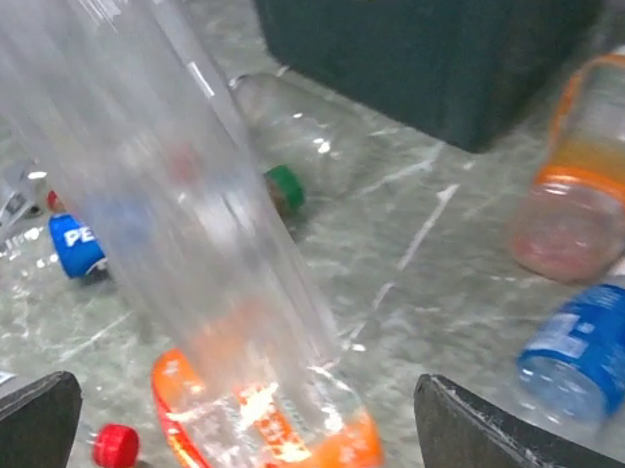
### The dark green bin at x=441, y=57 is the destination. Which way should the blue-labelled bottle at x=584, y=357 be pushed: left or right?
left

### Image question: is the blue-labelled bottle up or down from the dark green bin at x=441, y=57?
down

